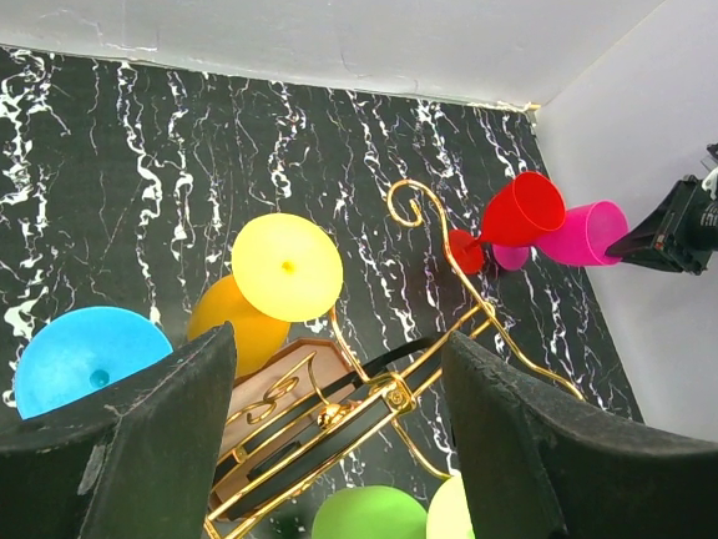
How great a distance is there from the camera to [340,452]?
27.4 cm

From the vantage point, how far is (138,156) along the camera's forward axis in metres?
0.592

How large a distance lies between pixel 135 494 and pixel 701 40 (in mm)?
945

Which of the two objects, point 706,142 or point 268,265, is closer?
point 268,265

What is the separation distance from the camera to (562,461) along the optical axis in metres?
0.068

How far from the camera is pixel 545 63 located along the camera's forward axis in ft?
2.932

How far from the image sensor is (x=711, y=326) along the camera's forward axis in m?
0.726

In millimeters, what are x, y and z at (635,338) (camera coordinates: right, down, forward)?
(463, 116, 826)

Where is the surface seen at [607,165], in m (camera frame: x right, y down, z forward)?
(0.441, -0.184, 0.878)

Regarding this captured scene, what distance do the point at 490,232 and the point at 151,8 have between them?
523mm

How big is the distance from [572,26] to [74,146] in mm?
779

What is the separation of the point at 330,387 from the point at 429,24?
560 mm

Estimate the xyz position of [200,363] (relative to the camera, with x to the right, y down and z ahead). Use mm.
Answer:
(-37, 22, 113)

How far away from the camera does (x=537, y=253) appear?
32.83 inches

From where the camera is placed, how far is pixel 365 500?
378mm

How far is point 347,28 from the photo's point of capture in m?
0.709

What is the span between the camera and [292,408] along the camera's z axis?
52.2cm

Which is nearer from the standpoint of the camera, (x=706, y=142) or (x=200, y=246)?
(x=200, y=246)

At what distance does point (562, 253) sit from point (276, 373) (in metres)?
0.411

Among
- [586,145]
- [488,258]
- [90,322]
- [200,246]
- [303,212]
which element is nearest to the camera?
[90,322]

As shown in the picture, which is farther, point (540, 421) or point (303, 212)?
point (303, 212)

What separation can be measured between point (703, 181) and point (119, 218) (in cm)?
67.4

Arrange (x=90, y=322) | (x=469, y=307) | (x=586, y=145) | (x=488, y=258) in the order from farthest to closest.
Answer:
1. (x=586, y=145)
2. (x=488, y=258)
3. (x=469, y=307)
4. (x=90, y=322)
